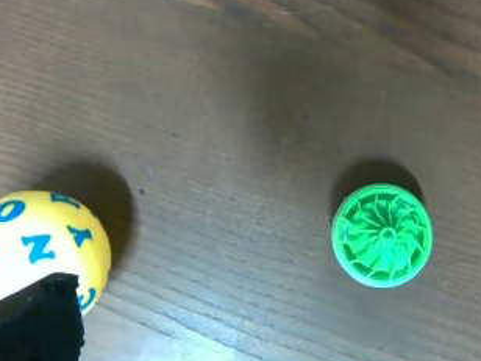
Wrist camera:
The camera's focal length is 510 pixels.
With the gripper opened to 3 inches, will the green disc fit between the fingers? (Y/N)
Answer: Y
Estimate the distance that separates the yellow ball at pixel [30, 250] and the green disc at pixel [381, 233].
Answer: 6.3 inches
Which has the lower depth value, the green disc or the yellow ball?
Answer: The yellow ball
